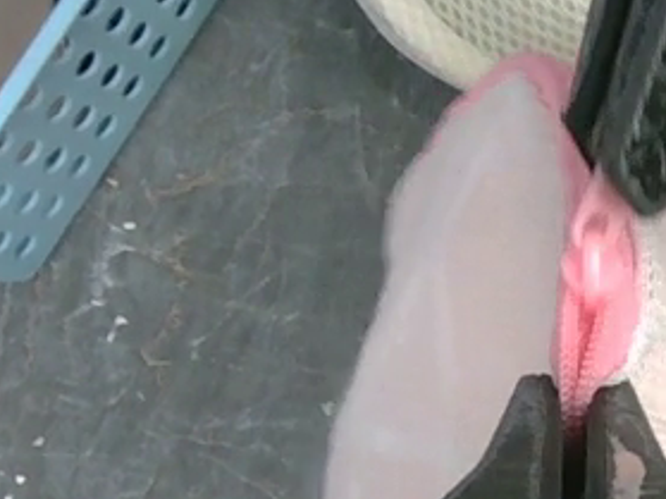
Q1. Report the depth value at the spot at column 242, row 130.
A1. ~0.360 meters

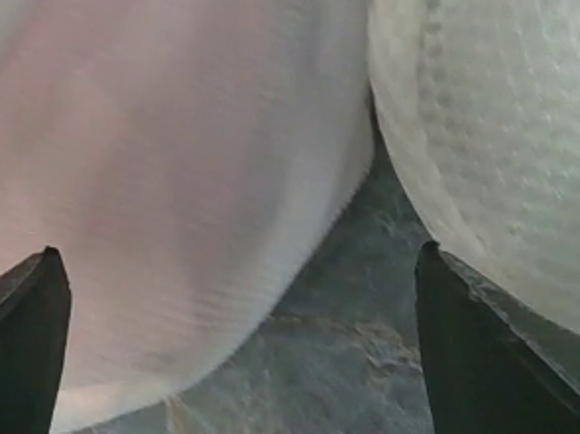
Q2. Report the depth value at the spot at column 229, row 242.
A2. ~0.174 meters

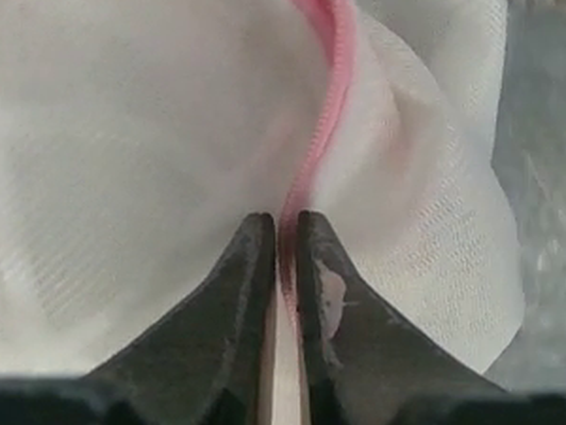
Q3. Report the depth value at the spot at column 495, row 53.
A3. ~0.159 meters

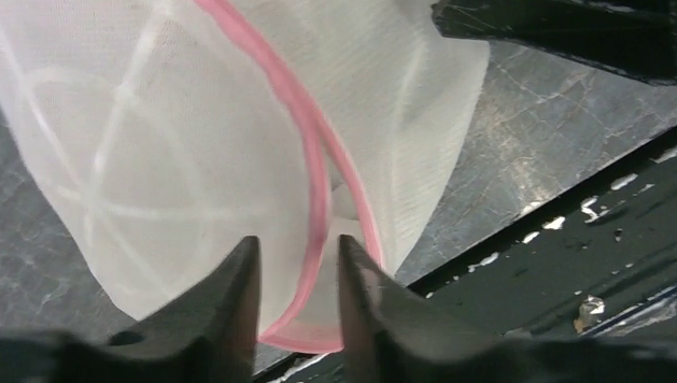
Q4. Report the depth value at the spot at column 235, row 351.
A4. ~0.085 meters

